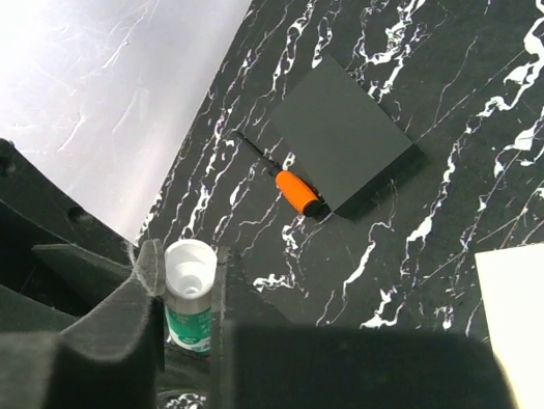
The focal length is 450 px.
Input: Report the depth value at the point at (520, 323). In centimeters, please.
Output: 36.4 cm.
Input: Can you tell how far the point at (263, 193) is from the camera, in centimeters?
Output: 55.0 cm.
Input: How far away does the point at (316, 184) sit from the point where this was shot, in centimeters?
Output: 47.7 cm.
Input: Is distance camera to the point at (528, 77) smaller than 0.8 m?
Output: Yes.
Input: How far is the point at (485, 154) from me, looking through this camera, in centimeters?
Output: 41.2 cm.
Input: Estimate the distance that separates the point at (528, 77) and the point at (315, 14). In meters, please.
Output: 0.269 m.
